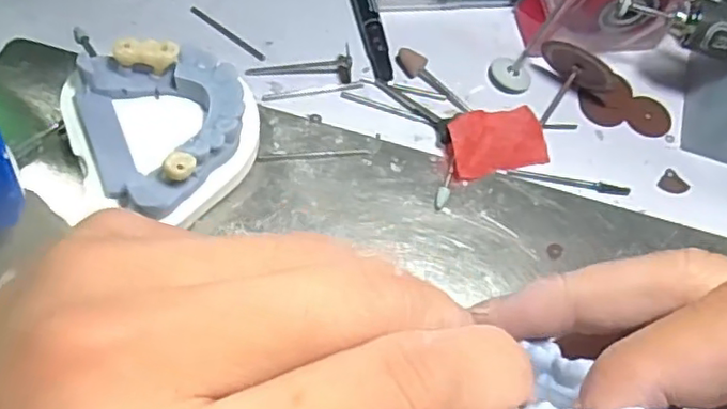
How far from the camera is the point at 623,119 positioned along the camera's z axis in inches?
11.42

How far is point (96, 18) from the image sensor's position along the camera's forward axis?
0.933 feet

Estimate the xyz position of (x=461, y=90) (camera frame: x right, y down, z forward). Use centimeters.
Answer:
(4.3, -5.1, 28.9)

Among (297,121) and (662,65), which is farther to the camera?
(662,65)

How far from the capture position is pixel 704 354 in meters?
0.12

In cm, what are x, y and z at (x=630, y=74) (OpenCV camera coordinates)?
(12.2, -6.0, 30.1)

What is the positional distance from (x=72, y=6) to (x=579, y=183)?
23.2 centimetres

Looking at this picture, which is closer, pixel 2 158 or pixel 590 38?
pixel 2 158

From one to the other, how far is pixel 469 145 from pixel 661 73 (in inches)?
4.29

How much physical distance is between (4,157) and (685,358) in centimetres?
20.2

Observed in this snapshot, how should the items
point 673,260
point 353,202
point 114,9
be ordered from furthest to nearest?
point 114,9 → point 353,202 → point 673,260

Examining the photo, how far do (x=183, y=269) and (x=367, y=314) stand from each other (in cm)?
3.5

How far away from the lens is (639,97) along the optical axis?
0.968 feet

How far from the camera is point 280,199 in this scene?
255 mm

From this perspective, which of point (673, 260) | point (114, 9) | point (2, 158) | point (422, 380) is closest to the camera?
point (422, 380)

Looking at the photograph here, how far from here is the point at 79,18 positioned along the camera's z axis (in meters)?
0.28

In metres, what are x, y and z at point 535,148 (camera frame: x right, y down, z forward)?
(0.071, -0.023, 0.273)

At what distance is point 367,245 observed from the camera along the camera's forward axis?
24.9 centimetres

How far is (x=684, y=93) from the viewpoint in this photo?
0.982ft

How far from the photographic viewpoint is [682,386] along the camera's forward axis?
125 mm

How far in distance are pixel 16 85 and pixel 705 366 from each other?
0.27m

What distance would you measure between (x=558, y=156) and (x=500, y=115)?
32mm

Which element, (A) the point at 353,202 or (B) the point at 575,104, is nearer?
(A) the point at 353,202
